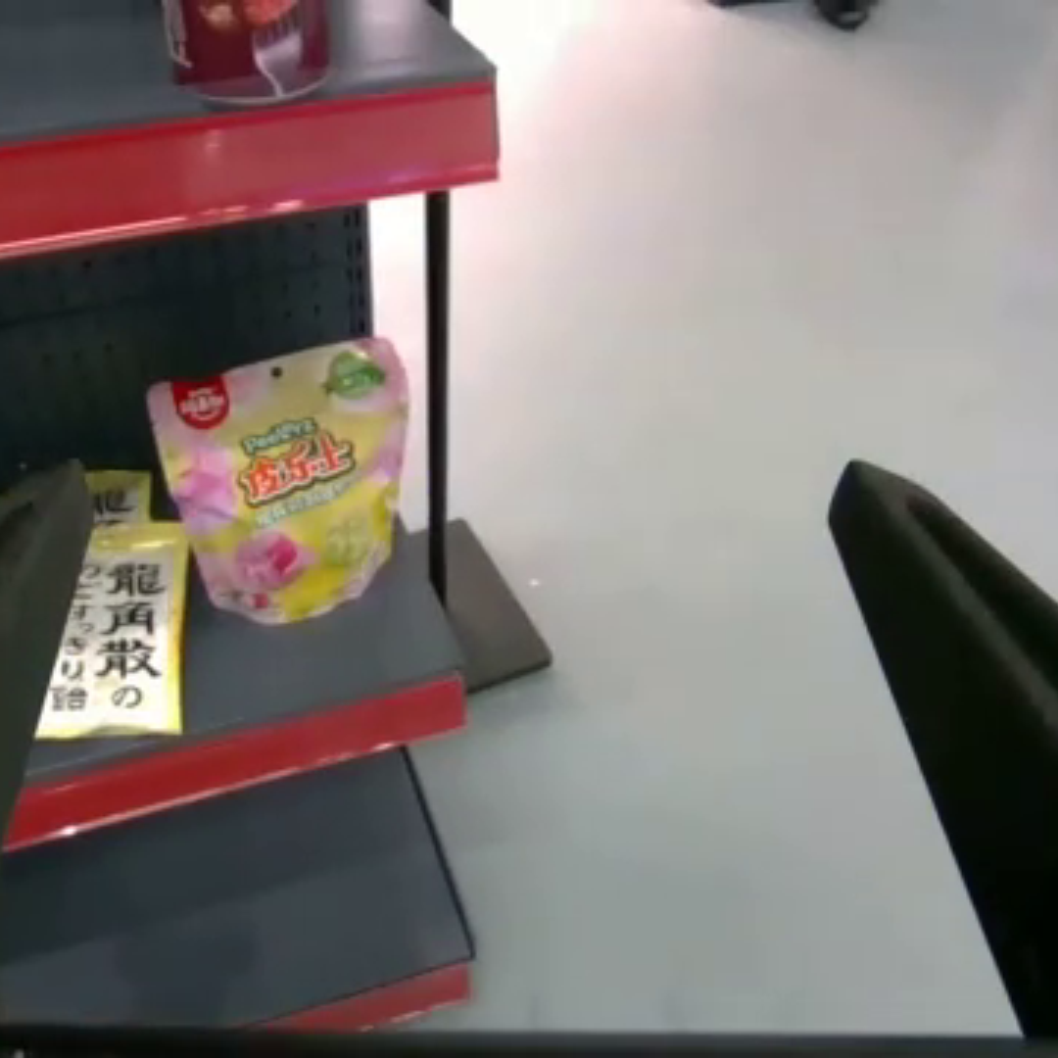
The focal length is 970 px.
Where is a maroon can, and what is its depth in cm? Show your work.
Location: (251, 48)
Edges: (171, 52), (327, 52)
Size in pixels = 327 − 171 = 156 px
Physical size ≈ 6.0 cm
Distance from the camera = focal length × physical size ÷ size in pixels = 970 × 6.0 ÷ 156 = 37.3 cm
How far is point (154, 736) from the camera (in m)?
0.663
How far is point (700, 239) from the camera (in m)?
2.052
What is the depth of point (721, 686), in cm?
132.0
